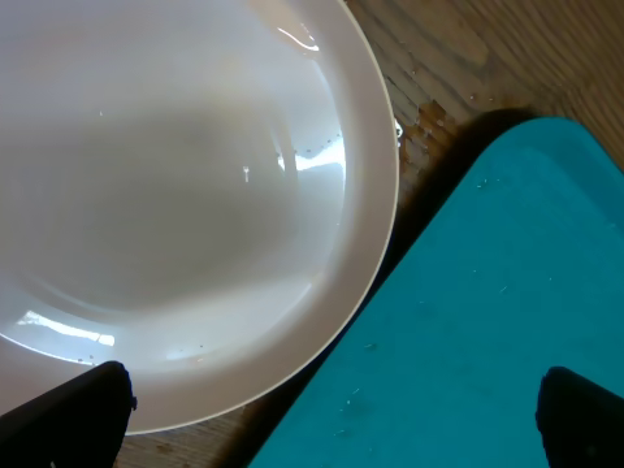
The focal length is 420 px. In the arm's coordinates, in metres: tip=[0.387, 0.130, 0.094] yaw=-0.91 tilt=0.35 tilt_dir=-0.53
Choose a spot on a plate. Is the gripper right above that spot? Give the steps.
Plate: at (152, 195)
Spot straight below the gripper: (258, 241)
Gap right in the image ≈ -0.041 m
Gap up in the image ≈ 0.023 m
Image right, in the arm's axes = (cos(yaw), sin(yaw)) = (cos(-0.91), sin(-0.91)) = (0.614, -0.790)
Image up, in the arm's axes = (-sin(yaw), cos(yaw)) = (0.790, 0.614)
Move = gap right × image right + gap up × image up = -0.041 × (0.614, -0.790) + 0.023 × (0.790, 0.614) = (-0.007, 0.047) m
New position = tip + move = (0.387, 0.130) + (-0.007, 0.047) = (0.380, 0.177) m
Length of the move = √((-0.007)² + 0.047²) = 0.048 m
Lined up (within 0.02 m)? 0.048 ≥ 0.02, so no
